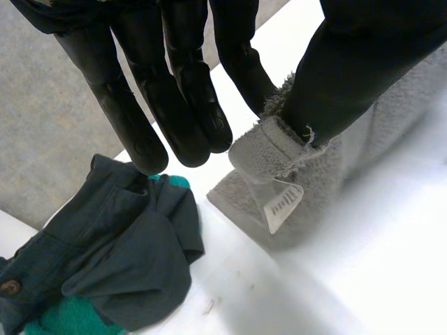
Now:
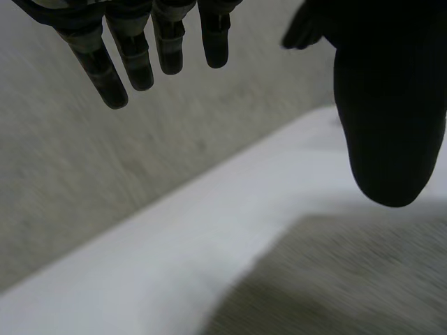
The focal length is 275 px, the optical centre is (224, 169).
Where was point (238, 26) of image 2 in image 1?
out of view
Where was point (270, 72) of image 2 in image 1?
out of view
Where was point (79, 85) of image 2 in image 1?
out of view
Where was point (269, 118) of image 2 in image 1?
out of view
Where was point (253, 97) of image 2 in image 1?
out of view
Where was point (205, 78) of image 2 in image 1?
out of view
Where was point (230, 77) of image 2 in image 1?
out of view
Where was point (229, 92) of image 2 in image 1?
out of view
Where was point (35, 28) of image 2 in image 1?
out of view
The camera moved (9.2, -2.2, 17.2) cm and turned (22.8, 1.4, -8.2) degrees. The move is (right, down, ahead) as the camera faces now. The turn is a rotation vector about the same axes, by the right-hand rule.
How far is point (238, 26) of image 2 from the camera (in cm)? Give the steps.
In image 1: out of view, so can't triangulate
Depth by eye ≈ 76.6 cm
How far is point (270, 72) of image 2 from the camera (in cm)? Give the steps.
In image 1: out of view, so can't triangulate
Depth by eye ≈ 83.4 cm
